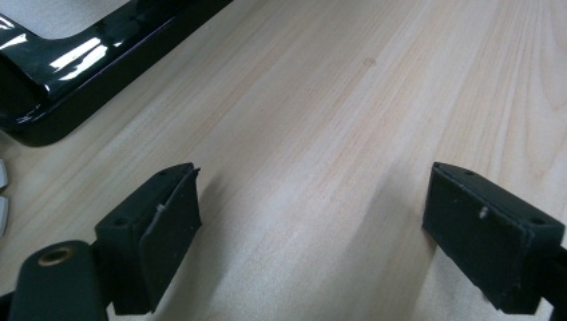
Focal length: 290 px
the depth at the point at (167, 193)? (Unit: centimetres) 7.3cm
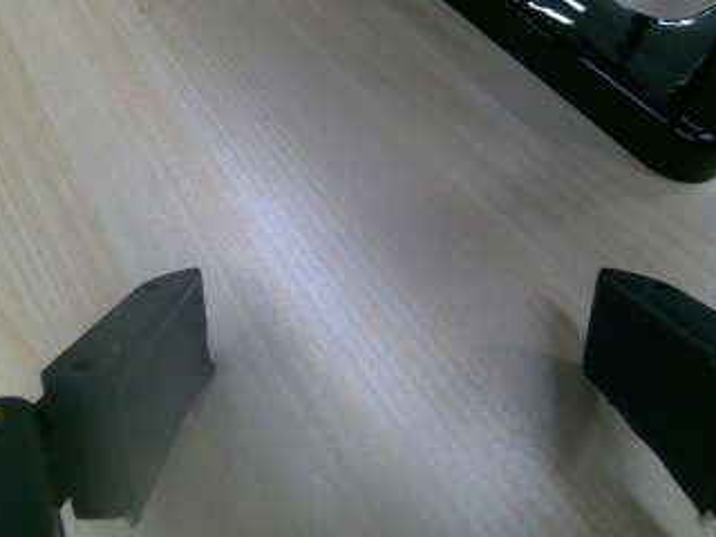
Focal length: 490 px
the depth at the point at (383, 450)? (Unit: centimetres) 9.5cm
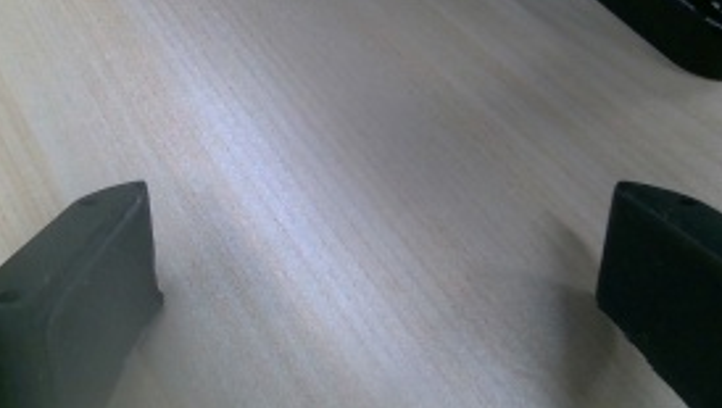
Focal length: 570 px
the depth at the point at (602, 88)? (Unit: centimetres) 12.7cm
